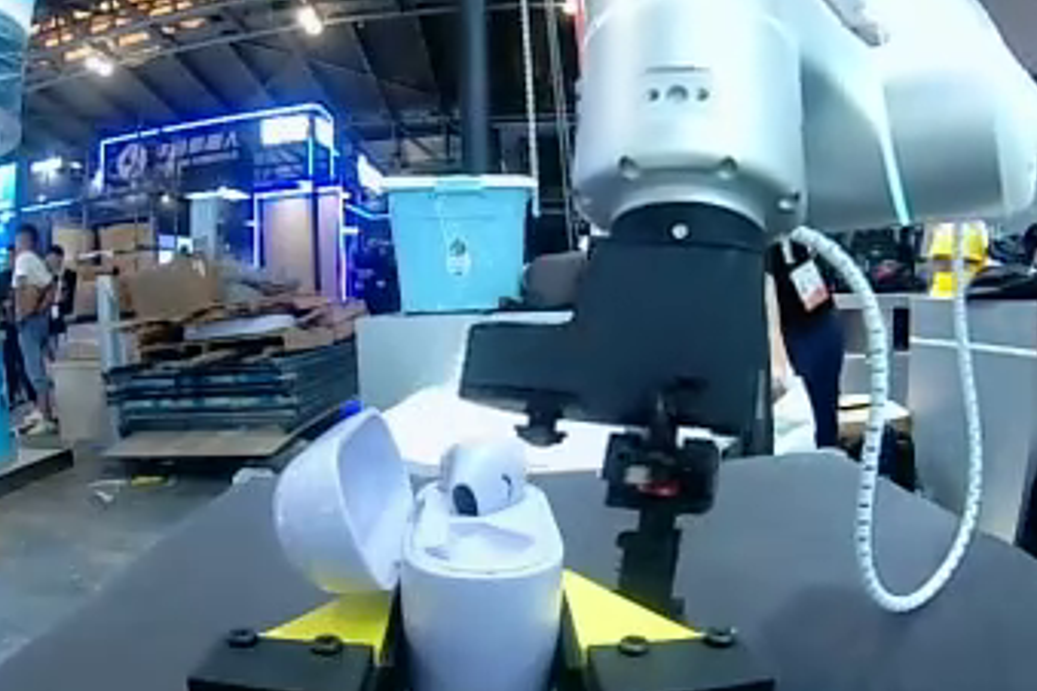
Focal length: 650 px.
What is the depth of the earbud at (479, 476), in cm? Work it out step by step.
True size ≈ 1.3 cm
Edges: (442, 476), (524, 476)
Apparent size = 524 - 442 = 82 px
Distance = focal length · true size / apparent size = 650 · 1.3 / 82 = 10.3 cm
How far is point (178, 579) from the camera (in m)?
0.411
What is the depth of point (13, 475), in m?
2.506
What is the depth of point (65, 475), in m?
2.865
